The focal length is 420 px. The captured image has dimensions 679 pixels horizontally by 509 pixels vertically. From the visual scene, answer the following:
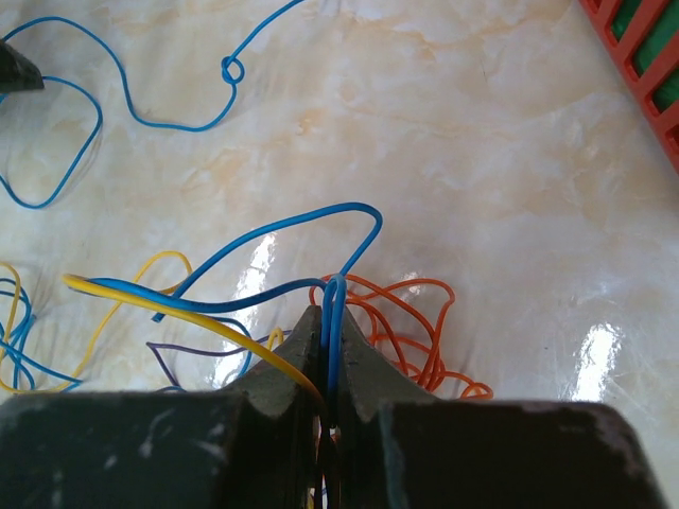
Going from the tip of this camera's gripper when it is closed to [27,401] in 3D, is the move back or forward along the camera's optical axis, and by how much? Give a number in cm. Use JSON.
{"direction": "back", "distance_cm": 11.5}

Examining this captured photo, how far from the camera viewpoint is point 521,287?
160mm

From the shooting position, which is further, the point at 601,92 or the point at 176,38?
the point at 176,38

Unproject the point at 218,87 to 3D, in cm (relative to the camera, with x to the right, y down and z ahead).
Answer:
(-6.3, -8.8, 21.4)

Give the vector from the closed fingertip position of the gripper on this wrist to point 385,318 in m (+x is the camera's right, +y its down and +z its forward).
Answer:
(0.023, 0.005, 0.026)

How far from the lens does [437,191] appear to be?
0.174 metres

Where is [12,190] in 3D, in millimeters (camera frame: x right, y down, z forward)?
(-200, -41, 251)

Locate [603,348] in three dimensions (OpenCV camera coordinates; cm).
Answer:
(9.6, 3.3, 15.0)

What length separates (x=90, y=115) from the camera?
0.784 ft

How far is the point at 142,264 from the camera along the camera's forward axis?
8.49 inches

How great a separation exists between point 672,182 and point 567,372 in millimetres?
79

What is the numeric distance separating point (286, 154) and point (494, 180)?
0.094 metres

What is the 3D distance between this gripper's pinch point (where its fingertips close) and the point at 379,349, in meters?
0.037

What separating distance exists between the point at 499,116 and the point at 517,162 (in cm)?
2.1

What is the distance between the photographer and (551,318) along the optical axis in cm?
15.6

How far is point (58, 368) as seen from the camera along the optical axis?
225 millimetres

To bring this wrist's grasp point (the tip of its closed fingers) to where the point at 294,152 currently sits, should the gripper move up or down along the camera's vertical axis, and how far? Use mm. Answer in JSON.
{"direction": "up", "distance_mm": 70}

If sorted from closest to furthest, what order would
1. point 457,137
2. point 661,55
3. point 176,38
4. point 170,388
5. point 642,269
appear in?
point 661,55 → point 642,269 → point 457,137 → point 170,388 → point 176,38

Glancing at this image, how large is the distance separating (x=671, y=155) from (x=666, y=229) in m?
0.027

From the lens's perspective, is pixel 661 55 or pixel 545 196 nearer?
pixel 661 55

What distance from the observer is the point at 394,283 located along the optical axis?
175 mm

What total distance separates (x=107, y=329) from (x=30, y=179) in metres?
0.110

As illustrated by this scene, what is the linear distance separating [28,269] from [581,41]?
0.303m

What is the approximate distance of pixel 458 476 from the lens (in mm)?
30

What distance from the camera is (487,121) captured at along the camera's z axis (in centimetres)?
17.1

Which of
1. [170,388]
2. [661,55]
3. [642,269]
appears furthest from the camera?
[170,388]

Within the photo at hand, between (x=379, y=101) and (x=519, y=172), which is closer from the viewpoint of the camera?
(x=519, y=172)
